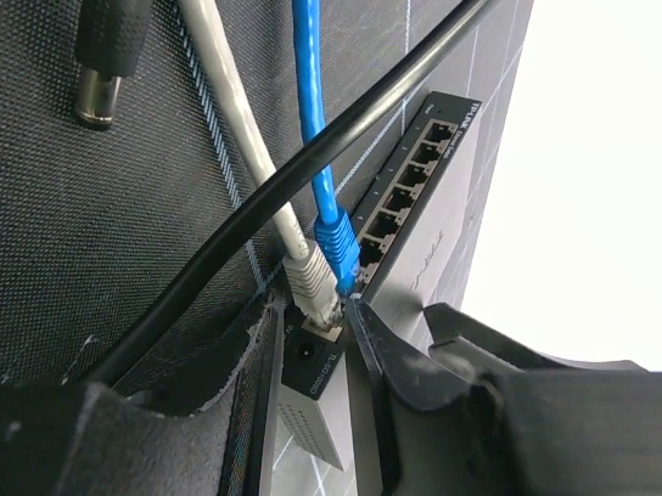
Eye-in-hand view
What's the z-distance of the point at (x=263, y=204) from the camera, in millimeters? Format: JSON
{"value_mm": 91}
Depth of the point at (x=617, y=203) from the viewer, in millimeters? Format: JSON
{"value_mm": 526}
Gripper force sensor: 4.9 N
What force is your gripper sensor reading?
4.9 N
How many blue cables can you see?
I can see one blue cable.
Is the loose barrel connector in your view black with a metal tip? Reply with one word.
Yes
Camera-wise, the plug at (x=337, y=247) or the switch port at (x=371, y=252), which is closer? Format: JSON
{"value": "plug"}
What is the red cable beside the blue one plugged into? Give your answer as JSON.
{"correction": "The cable beside the blue one is whitish-grey, not red.", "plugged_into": "the network switch"}
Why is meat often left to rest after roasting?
Resting lets the juices settle back through the meat, so less runs out when it is carved.
